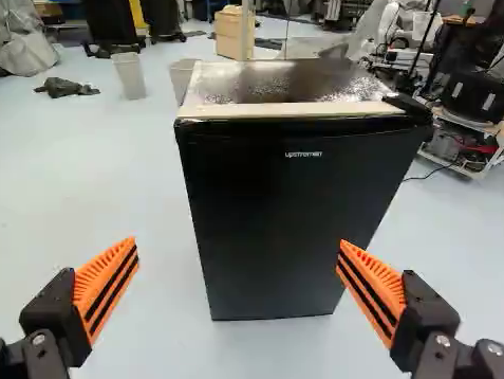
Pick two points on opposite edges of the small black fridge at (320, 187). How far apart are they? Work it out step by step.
Physical size ≈ 45.6 cm
Edges: (187, 192), (400, 184)
Size in the image = √((400 − 187)² + (192 − 184)²) = 213 px
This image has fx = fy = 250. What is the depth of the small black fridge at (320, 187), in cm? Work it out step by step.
Distance from the camera = focal length × physical size / size in the image = 250 × 45.6 / 213 = 53.5 cm
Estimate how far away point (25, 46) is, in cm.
338.6
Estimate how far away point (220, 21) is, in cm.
329.4
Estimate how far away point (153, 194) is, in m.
1.461
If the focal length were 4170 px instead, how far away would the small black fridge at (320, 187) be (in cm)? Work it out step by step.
Distance from the camera = focal length × physical size / size in the image = 4170 × 45.6 / 213 = 892.7 cm
